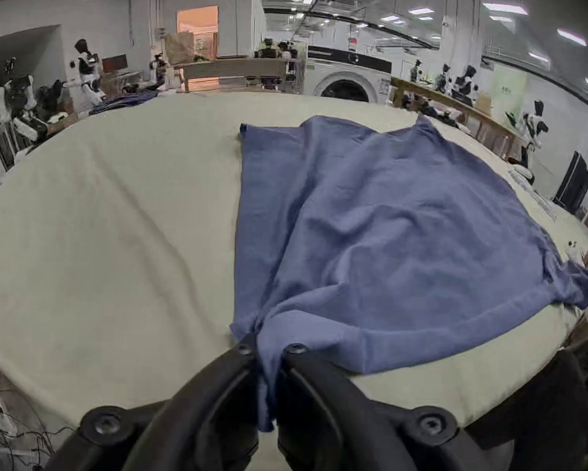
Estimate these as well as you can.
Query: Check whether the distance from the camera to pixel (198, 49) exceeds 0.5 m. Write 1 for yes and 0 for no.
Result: 1
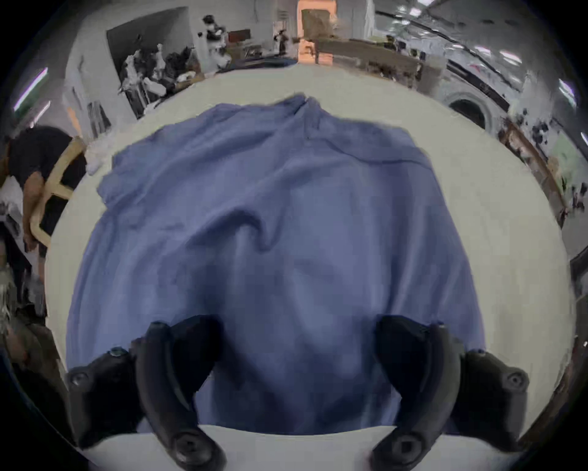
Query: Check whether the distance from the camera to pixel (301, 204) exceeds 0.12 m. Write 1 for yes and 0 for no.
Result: 1
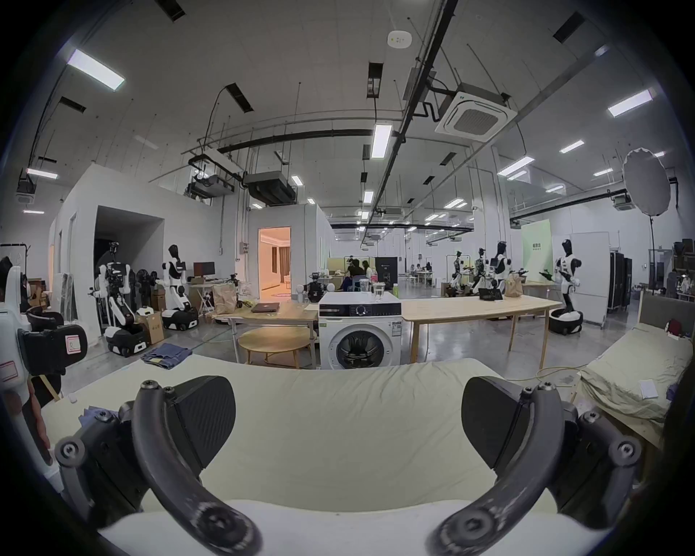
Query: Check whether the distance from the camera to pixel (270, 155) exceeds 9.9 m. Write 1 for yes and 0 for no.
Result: 0
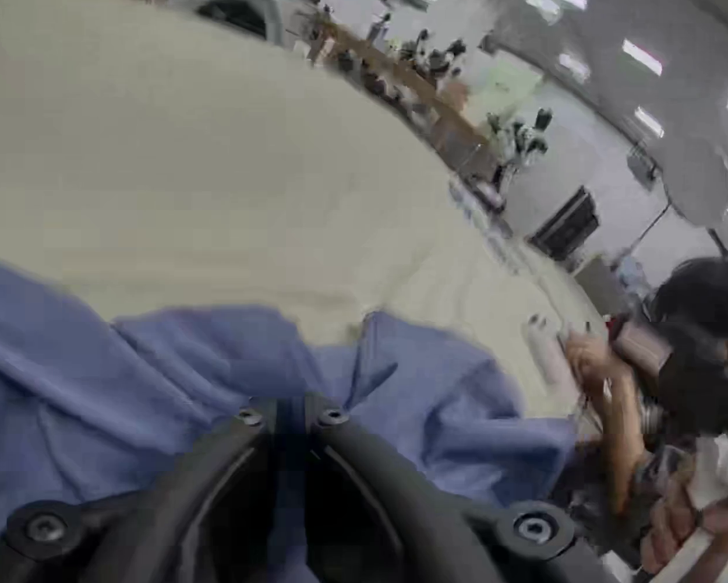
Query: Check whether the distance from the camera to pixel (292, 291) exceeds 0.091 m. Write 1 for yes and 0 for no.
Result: 1
